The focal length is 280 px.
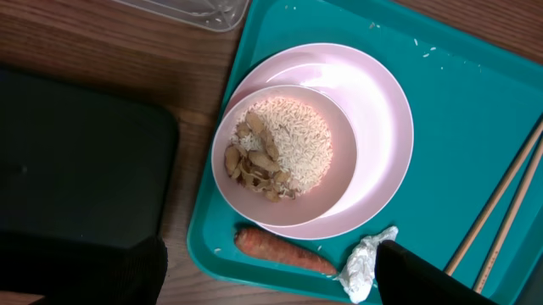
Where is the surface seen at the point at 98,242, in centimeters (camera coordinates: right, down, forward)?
(-17.0, 8.7, 26.7)

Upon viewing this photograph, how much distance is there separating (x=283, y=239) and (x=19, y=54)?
0.287m

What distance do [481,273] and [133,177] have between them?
422mm

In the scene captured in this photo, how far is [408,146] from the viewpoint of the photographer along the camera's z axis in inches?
10.67

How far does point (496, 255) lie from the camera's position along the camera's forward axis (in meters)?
0.338

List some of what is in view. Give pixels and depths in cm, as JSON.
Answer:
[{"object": "tissue", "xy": [365, 264], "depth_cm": 29.7}, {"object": "rice bowl", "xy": [284, 157], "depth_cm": 24.6}, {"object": "carrot", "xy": [280, 252], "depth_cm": 27.5}]

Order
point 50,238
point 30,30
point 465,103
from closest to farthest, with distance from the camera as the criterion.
point 30,30 < point 50,238 < point 465,103

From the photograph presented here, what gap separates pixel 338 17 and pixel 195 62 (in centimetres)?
13.6

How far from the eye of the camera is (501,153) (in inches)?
12.14

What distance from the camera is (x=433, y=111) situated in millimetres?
285

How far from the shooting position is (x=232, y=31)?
243 millimetres

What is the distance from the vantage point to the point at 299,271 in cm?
30.9

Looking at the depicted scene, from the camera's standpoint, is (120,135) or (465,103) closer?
(120,135)

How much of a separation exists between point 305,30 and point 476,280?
0.369m

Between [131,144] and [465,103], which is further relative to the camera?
[465,103]

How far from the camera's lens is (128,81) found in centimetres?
24.3

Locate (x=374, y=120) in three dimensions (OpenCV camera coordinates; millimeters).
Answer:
(102, -33, 275)

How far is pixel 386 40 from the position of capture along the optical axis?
0.262 metres
